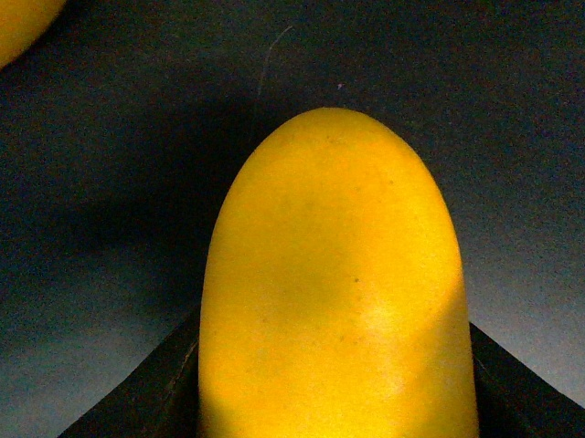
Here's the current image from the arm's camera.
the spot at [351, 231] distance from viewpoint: 0.066 m
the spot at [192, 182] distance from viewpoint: 0.130 m
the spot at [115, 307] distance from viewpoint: 0.128 m
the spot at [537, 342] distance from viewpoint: 0.134 m
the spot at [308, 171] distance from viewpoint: 0.070 m
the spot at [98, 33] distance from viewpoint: 0.128 m
